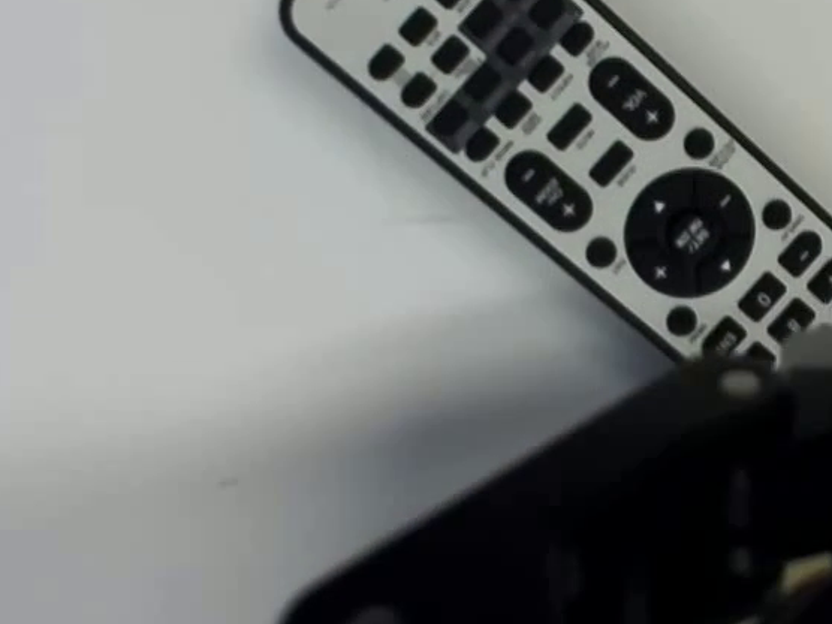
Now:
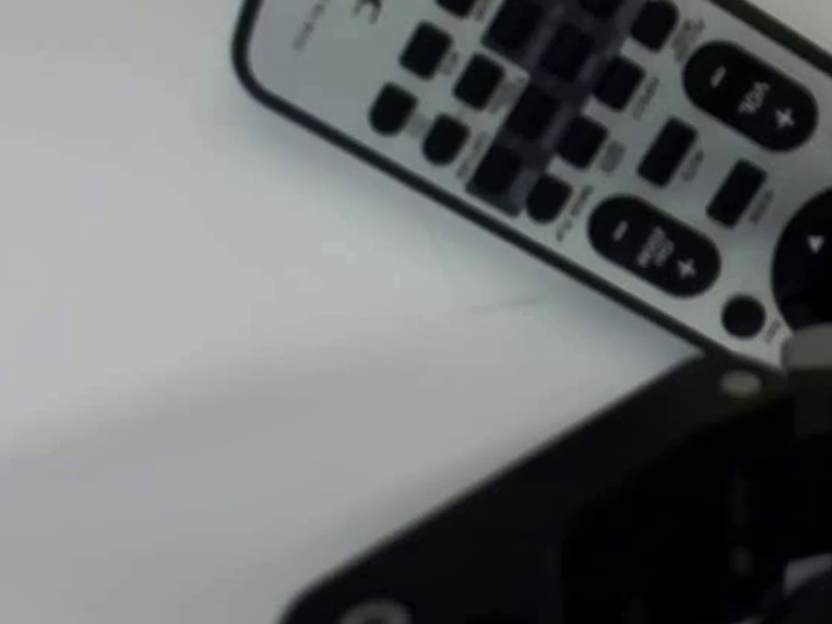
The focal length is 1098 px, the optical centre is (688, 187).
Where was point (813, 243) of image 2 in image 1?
[657, 207]
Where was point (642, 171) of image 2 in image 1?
[550, 136]
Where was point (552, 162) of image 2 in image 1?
[490, 119]
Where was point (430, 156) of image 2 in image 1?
[405, 100]
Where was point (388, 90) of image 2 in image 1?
[385, 49]
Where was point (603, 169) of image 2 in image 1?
[523, 131]
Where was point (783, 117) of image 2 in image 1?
[651, 116]
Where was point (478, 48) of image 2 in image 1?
[454, 32]
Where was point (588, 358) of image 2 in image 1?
[483, 267]
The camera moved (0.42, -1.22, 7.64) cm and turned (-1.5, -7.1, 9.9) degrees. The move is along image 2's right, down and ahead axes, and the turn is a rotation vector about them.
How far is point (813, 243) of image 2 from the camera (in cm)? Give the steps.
In image 1: (657, 207)
Lens distortion: small
Without the rotation = (657, 207) rotated by (1.5, 7.1, -9.9) degrees = (794, 172)
Shift in y = 172 - 243 = -71 px
Pixels from centre = 172 - 187 = -15 px
Depth = (focal length * move down - pixels from centre * move ahead) / shift = (1098 * (-1.22) - (-15) * 7.64) / (-71) = (-1339.56 - (-114.6)) / (-71) = -1224.96 / (-71) = 17.3 cm
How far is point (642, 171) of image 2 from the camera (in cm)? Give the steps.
In image 1: (550, 136)
Lens distortion: small
Without the rotation = (550, 136) rotated by (1.5, 7.1, -9.9) degrees = (677, 120)
Shift in y = 120 - 171 = -51 px
Pixels from centre = 120 - 187 = -67 px
Depth = (focal length * move down - pixels from centre * move ahead) / shift = (1098 * (-1.22) - (-67) * 7.64) / (-51) = (-1339.56 - (-511.88)) / (-51) = -827.68 / (-51) = 16.2 cm
